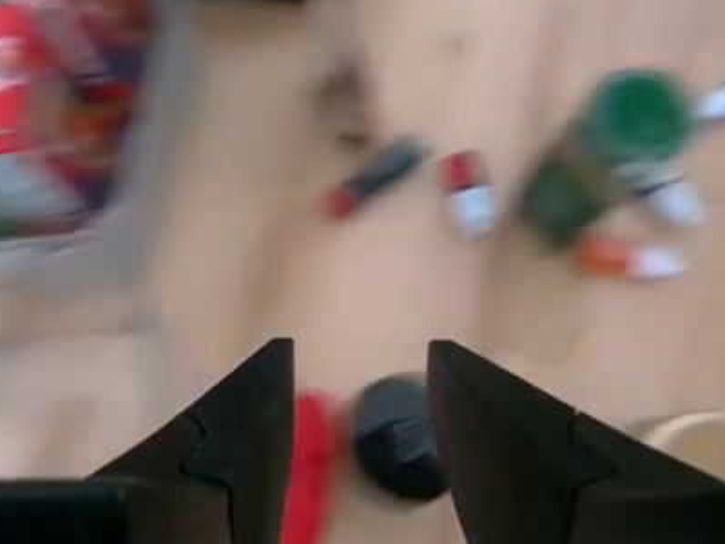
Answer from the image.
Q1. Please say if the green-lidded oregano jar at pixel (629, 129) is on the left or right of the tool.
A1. right

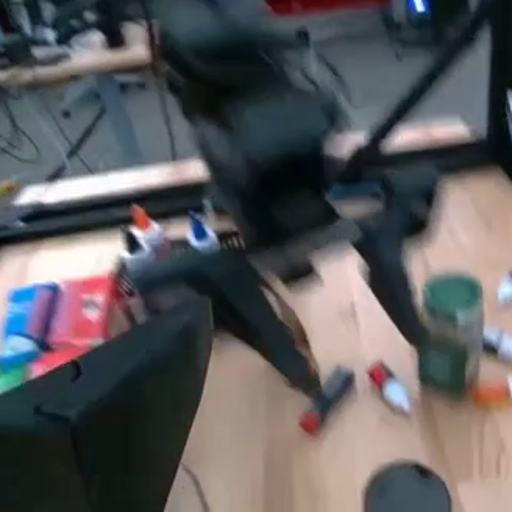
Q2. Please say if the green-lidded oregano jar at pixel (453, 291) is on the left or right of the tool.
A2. right

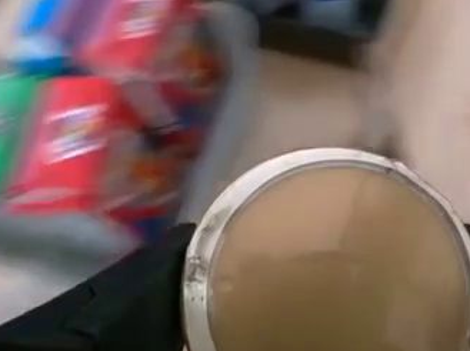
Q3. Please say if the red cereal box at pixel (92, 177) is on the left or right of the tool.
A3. left

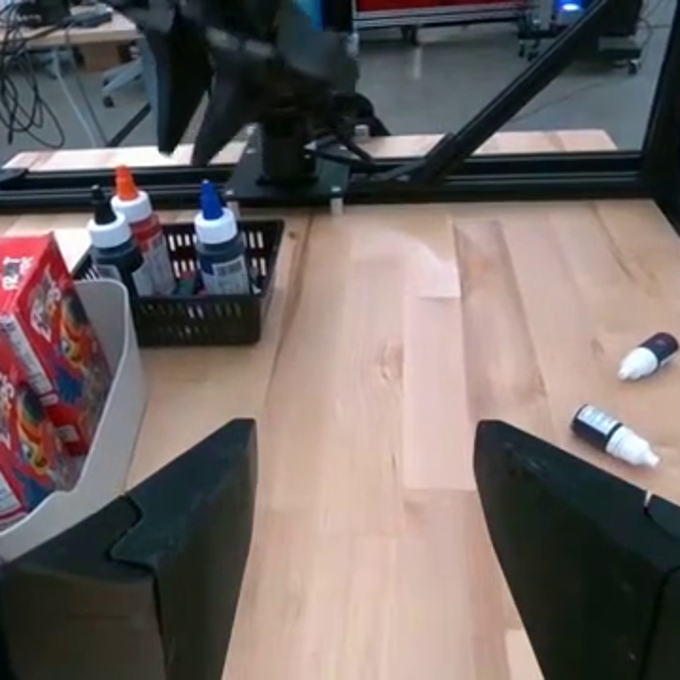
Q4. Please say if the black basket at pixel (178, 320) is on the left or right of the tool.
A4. left

